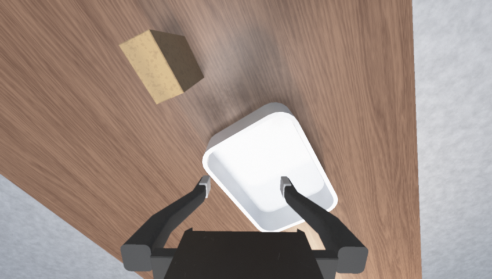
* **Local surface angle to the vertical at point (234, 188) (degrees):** 0
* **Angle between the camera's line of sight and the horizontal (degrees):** 63
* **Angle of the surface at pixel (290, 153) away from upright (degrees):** 90
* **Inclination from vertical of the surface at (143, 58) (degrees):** 90
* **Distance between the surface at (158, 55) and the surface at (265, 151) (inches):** 7.8
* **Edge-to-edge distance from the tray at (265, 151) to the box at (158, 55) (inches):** 3.0
